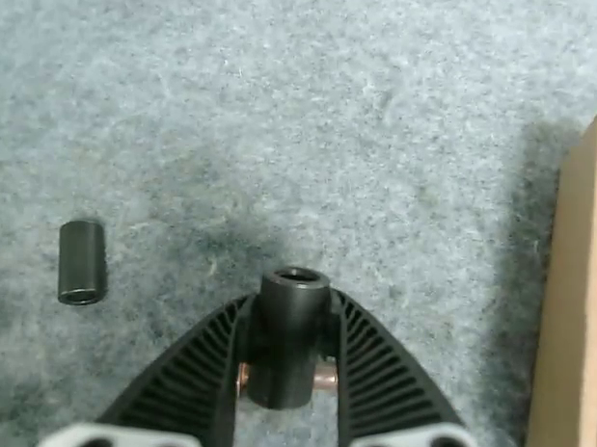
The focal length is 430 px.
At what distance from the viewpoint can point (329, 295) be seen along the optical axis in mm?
123

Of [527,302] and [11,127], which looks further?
[11,127]

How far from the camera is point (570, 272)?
165 millimetres

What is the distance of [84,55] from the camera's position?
25.8 centimetres

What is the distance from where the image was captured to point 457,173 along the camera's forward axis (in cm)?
21.5

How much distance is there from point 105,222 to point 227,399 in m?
0.141

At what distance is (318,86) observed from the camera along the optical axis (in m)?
0.244

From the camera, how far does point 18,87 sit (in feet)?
0.809

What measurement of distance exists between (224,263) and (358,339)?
0.335 ft

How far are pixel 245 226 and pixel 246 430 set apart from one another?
0.085 m

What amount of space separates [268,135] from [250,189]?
3.5 cm

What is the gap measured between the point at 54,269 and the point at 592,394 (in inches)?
8.23

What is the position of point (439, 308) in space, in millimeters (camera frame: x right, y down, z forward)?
(60, 36, 183)

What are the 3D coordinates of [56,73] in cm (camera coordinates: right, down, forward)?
(-13.7, -8.5, 25.1)

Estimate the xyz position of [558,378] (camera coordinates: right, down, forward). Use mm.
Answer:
(90, 53, 148)

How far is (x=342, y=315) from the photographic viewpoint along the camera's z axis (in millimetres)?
114

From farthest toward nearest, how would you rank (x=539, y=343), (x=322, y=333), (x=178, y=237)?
1. (x=178, y=237)
2. (x=539, y=343)
3. (x=322, y=333)

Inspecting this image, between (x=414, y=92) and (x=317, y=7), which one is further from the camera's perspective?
(x=317, y=7)

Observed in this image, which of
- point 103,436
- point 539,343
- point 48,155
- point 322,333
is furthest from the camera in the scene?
point 48,155

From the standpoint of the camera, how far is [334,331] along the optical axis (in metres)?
0.117

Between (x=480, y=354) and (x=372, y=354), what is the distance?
0.098 m

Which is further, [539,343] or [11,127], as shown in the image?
[11,127]

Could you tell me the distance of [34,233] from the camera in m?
0.203
